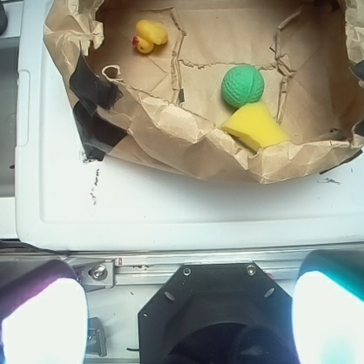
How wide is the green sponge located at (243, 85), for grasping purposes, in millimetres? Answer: 41 mm
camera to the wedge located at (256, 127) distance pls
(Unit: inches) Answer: 10.3 in
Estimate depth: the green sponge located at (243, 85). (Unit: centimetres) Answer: 26.5 cm
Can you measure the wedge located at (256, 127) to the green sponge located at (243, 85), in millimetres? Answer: 42 mm
